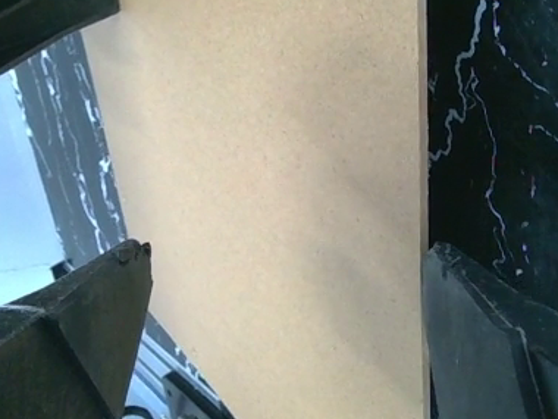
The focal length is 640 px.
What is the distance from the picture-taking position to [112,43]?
1.115 feet

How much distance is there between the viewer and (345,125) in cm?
20.0

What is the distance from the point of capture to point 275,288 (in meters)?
0.281

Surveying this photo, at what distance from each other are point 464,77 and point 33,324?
5.30 inches

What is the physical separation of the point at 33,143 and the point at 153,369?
221mm

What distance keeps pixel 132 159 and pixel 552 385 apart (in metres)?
0.333

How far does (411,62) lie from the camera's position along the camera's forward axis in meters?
0.167

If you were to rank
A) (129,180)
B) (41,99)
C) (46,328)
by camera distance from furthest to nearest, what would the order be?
(41,99)
(129,180)
(46,328)

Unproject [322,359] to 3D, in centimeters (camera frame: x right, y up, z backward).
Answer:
(1.8, -6.2, -26.8)

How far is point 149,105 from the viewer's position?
328 mm

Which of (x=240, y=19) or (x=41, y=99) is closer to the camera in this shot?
(x=240, y=19)

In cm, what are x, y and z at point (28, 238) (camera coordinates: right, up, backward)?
(-23.3, -2.7, -60.7)

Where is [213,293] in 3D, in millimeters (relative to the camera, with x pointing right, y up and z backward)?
(-34, -44, -342)

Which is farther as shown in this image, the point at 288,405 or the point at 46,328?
the point at 288,405

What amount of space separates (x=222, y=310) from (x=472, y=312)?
247mm

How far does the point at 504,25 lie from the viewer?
16.4 cm

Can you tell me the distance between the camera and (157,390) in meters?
0.540

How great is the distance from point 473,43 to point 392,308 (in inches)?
3.53

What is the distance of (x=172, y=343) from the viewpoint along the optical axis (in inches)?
18.31

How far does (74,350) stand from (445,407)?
0.070 m

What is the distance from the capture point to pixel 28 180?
0.590 meters

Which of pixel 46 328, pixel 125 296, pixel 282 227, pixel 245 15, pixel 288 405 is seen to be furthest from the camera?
pixel 288 405

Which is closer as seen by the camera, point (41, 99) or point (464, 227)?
point (464, 227)
